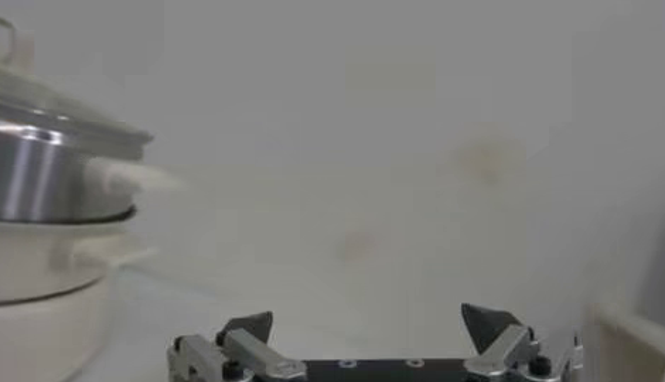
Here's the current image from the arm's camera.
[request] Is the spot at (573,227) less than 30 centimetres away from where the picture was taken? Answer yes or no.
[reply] no
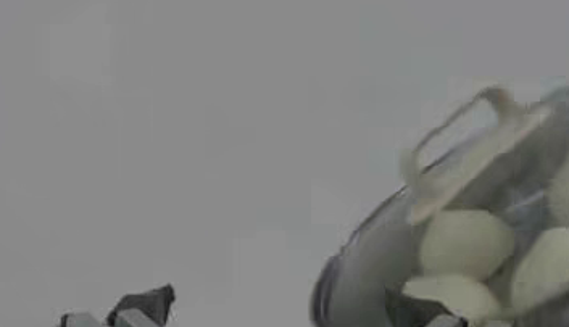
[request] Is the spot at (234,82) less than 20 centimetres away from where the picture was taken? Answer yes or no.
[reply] no
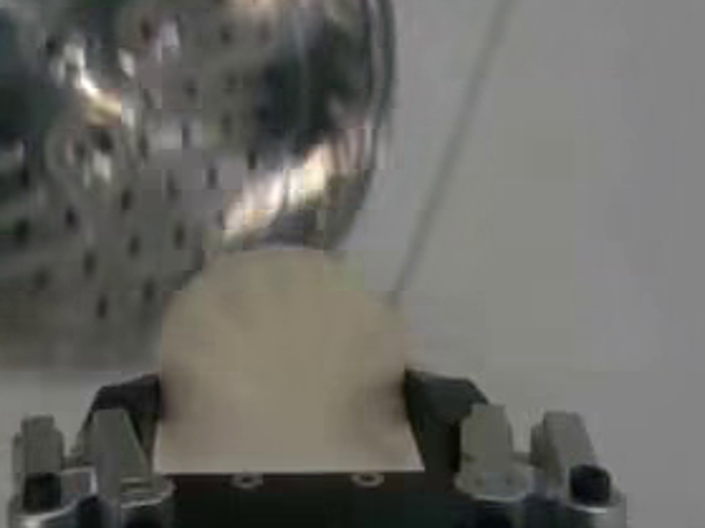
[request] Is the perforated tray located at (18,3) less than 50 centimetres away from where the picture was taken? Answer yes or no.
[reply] yes
